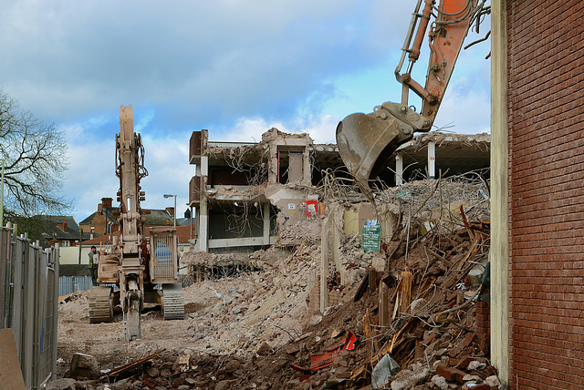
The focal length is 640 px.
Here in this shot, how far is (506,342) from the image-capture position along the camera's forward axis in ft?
21.9

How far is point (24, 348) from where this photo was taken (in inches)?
275

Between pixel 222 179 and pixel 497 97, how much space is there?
36.2m

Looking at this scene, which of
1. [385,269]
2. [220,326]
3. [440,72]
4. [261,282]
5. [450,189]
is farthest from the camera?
[261,282]

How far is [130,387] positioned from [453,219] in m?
6.27

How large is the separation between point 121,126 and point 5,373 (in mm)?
14133

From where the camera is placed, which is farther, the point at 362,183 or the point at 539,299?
the point at 362,183

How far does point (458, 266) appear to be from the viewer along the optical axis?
9.32 metres

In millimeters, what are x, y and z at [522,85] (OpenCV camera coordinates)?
(2444, -1166, 6773)

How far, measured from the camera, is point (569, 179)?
596 centimetres

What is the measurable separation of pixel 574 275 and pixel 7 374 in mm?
5087

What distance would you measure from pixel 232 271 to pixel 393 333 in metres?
25.9

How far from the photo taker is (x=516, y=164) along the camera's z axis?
674 cm

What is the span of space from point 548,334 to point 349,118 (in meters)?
3.32

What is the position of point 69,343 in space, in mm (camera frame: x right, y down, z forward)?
(-5552, 3705, 15953)

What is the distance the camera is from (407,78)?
24.9 ft

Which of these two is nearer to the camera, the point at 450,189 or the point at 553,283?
the point at 553,283

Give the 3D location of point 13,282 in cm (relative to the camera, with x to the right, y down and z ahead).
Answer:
(-274, 86, 628)

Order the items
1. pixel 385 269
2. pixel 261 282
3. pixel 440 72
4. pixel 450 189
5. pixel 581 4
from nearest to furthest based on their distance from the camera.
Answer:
pixel 581 4 < pixel 440 72 < pixel 385 269 < pixel 450 189 < pixel 261 282

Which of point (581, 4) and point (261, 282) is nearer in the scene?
point (581, 4)

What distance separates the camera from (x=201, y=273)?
34438 millimetres

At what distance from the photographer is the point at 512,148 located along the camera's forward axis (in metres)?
6.82

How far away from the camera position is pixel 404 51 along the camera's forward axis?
7570mm
